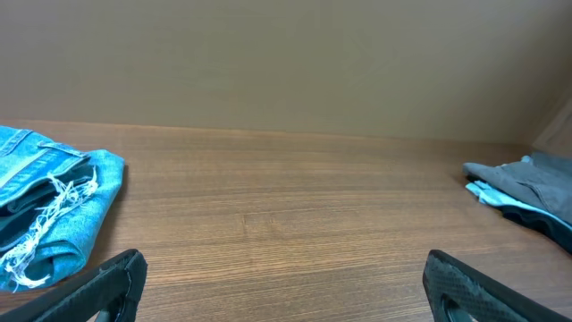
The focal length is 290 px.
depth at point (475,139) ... 32 in
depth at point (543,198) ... 19 in
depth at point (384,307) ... 12 in
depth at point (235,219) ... 15 in
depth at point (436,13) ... 23 in
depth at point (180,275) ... 11 in
